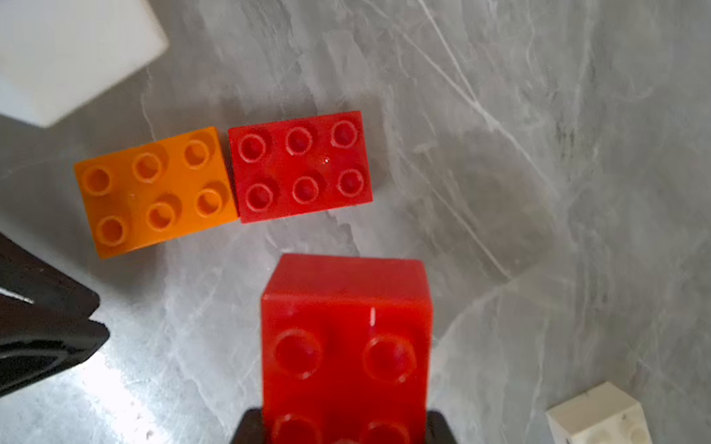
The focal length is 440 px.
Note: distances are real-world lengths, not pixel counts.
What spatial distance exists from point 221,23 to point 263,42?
1.8 cm

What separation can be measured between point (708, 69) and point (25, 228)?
293 millimetres

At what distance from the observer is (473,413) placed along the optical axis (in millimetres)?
197

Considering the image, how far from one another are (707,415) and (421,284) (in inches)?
8.16

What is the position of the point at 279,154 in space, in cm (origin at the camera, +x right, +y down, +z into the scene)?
(-2.7, -2.3, 15.7)

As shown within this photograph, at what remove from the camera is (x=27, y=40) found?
0.197 ft

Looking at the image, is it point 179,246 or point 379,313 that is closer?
point 379,313

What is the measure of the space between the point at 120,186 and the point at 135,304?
0.05 metres

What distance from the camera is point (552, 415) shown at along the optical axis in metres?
0.20

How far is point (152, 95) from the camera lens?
0.545ft

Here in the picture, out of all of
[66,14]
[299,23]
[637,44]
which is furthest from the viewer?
[637,44]

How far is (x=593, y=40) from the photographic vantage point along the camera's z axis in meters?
0.19

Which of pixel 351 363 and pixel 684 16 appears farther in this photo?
pixel 684 16

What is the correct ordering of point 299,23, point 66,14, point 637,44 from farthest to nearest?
point 637,44
point 299,23
point 66,14

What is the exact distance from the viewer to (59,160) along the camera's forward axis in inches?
6.43

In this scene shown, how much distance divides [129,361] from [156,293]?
26mm

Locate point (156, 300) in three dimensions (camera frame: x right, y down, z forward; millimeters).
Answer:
(-77, 27, 173)

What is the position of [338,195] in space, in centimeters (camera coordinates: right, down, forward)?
(-0.6, -1.0, 16.0)

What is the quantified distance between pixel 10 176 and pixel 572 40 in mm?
231

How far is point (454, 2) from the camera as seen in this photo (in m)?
0.18

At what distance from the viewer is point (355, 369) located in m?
0.09

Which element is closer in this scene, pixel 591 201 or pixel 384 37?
pixel 384 37

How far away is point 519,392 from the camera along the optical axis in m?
0.20
